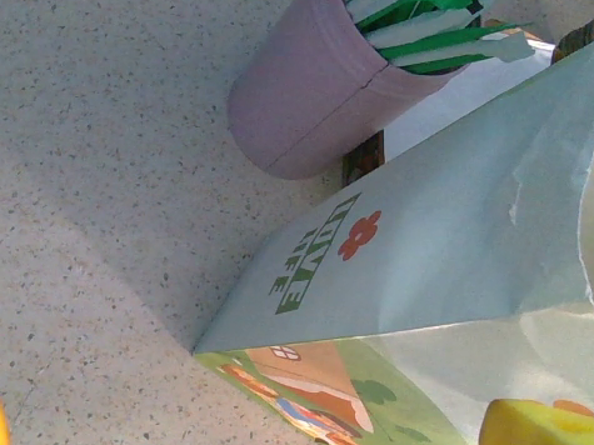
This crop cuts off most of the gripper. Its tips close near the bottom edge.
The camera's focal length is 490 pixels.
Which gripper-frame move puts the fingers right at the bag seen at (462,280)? right 5.6 cm, up 0.8 cm, forward 4.0 cm
